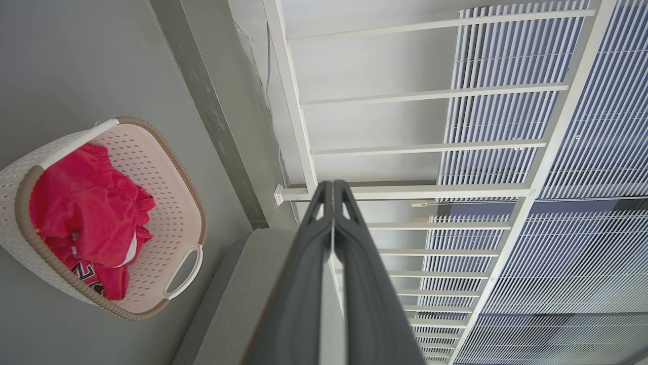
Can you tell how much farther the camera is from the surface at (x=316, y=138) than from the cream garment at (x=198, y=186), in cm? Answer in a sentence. I can't find the cream garment in this picture.
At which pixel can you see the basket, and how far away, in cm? (x=172, y=213), 50 centimeters
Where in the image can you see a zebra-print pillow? There isn't a zebra-print pillow in this view.
